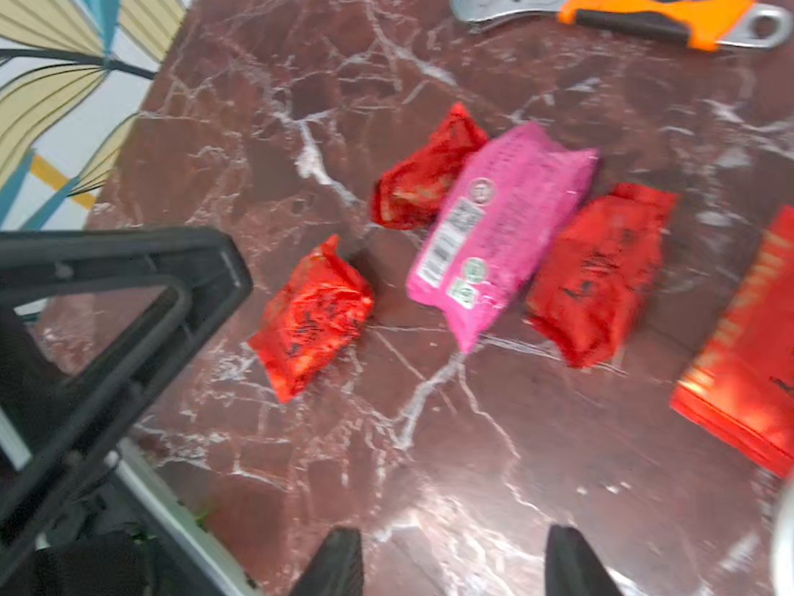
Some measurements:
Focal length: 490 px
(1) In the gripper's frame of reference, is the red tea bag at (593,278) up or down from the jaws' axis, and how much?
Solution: 0.8 in down.
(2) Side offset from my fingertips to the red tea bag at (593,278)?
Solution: 2.7 in right.
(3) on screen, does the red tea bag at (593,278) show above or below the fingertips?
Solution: Above.
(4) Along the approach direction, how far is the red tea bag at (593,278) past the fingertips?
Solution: 5.9 in.
